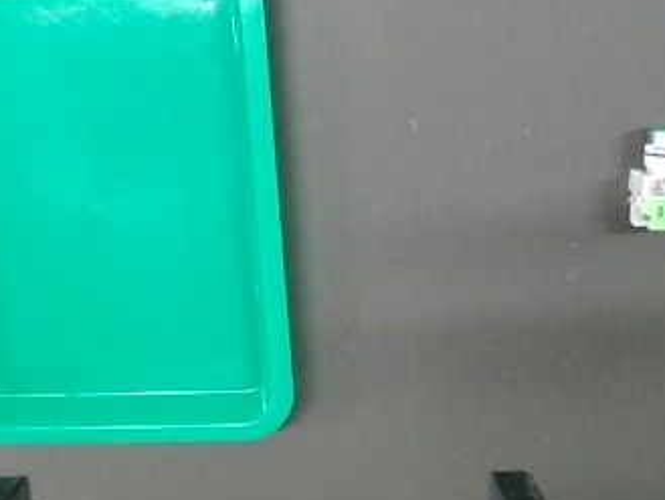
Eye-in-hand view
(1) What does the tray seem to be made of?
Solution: Shiny plastic
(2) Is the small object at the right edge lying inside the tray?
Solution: No, the small object at the right edge is on the grey surface, outside the tray.
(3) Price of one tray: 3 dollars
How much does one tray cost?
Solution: 3 dollars
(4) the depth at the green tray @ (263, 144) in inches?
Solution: 19.2
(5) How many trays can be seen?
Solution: There is one tray.
